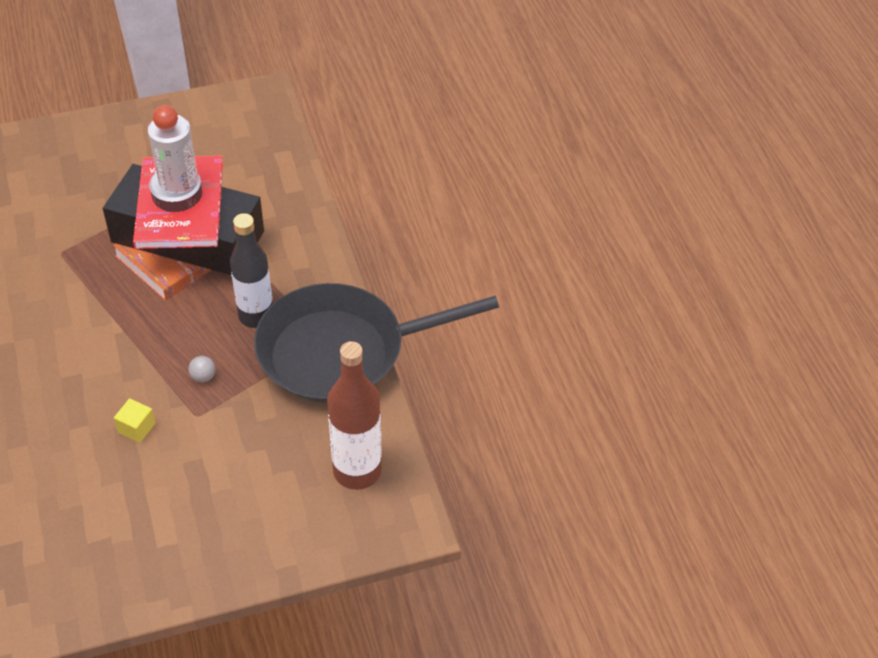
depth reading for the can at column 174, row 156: 2.2 m.
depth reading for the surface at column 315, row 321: 2.3 m.
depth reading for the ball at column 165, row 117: 2.1 m.
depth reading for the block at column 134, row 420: 2.1 m.
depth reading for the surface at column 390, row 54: 3.9 m.
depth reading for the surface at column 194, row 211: 2.3 m.
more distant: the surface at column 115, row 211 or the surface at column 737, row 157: The surface at column 737, row 157.
